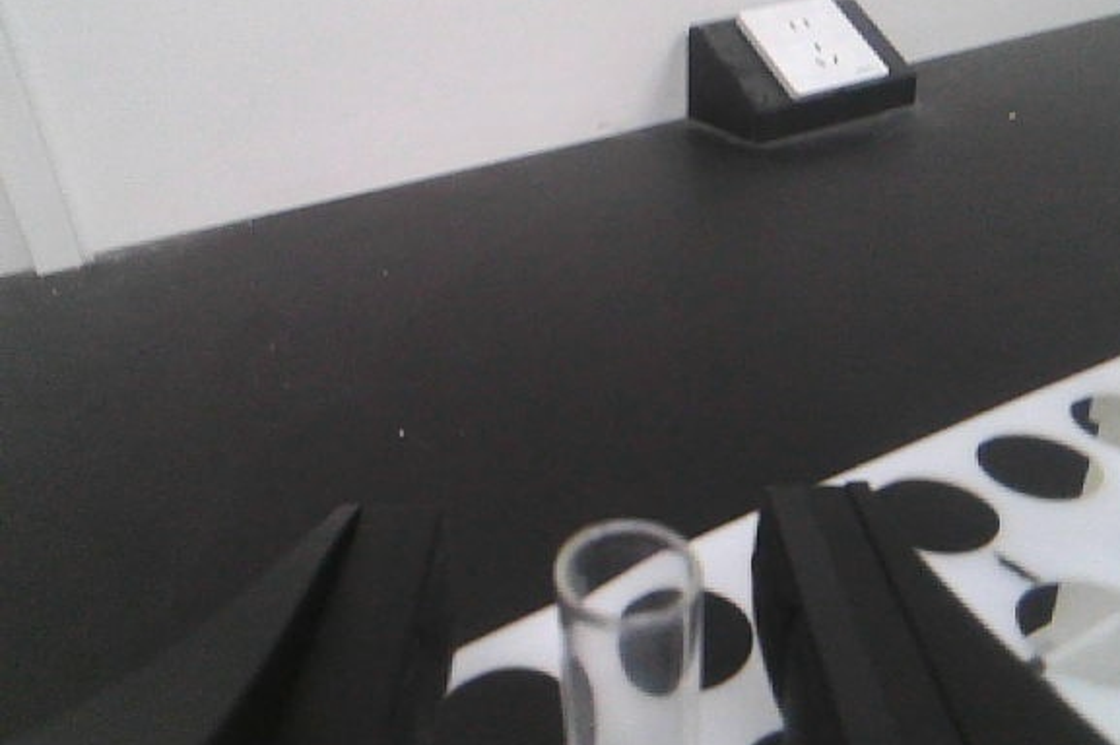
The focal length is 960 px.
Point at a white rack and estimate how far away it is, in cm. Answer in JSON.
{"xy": [1117, 501], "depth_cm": 18.3}
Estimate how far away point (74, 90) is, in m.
0.517
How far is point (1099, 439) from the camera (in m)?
0.210
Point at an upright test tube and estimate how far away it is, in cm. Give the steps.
Pixel: (625, 680)
Endpoints: (561, 671), (701, 671)
Size in the image = 701 - 561 = 140 px
True size ≈ 1.5 cm
Depth = focal length × true size / size in the image = 960 × 1.5 / 140 = 10.3 cm
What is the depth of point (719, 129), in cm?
68.8
